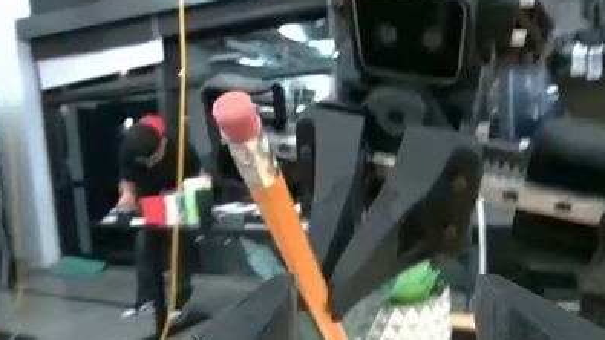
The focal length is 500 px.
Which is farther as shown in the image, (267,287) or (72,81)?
(72,81)

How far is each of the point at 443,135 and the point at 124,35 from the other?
4323 mm

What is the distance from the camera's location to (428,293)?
0.56m

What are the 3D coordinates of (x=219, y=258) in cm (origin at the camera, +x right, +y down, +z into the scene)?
(-66.0, 71.0, 397.5)

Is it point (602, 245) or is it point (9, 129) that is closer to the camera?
point (602, 245)

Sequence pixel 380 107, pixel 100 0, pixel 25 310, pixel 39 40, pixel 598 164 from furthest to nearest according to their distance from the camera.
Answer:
1. pixel 39 40
2. pixel 100 0
3. pixel 25 310
4. pixel 380 107
5. pixel 598 164

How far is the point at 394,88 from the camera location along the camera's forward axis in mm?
218

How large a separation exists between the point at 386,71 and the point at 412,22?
26mm

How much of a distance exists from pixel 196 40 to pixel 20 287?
252.6cm

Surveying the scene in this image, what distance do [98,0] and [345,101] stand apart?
443.6 cm

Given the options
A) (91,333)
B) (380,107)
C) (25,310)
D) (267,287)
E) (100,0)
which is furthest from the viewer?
(100,0)

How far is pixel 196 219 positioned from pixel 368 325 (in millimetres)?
1933

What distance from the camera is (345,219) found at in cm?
18.4

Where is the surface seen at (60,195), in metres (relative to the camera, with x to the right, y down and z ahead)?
(-2.192, 0.237, 4.595)

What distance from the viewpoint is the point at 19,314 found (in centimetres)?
352.2

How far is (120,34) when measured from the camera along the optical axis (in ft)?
13.58

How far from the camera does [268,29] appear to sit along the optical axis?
3671 millimetres

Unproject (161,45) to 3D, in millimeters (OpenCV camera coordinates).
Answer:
(-1092, -963, 4011)

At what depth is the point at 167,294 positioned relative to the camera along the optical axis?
293.0 cm

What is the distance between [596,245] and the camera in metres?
0.20

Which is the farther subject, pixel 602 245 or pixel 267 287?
pixel 602 245

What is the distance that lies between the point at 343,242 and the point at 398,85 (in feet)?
0.26

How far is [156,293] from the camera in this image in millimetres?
2918
